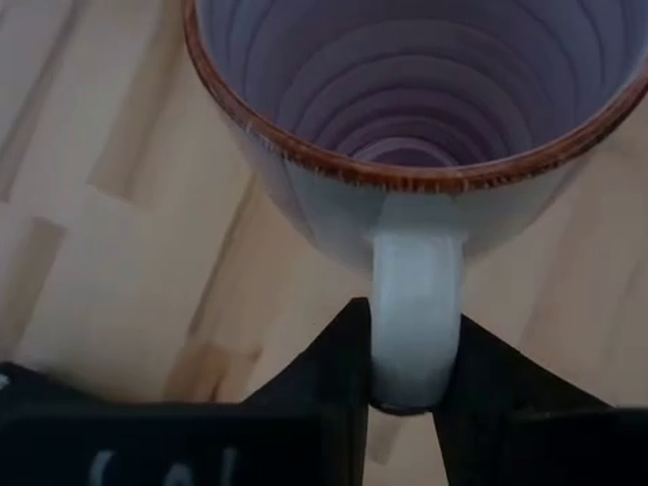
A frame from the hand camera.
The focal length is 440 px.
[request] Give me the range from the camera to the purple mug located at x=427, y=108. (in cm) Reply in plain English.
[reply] 13.6 centimeters.
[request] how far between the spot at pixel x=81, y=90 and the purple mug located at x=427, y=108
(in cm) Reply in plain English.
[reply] 23.9 centimeters
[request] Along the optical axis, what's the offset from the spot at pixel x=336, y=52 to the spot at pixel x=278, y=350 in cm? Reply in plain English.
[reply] By about 14.5 centimeters.
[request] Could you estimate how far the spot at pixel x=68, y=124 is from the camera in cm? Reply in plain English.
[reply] Estimated at 28.3 centimeters.
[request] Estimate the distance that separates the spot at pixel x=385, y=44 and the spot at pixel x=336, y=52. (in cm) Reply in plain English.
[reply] Roughly 1.4 centimeters.
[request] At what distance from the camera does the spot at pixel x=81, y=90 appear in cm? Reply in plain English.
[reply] Maybe 28.4 centimeters.
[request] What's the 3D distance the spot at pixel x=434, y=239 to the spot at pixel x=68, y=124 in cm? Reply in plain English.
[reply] Close to 27.9 centimeters.
